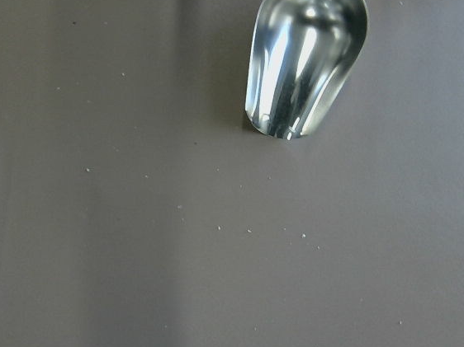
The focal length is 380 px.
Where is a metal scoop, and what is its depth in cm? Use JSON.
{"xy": [311, 21], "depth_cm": 34.3}
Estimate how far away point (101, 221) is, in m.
0.36
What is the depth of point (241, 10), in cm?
37.2
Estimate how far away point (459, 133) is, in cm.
36.5
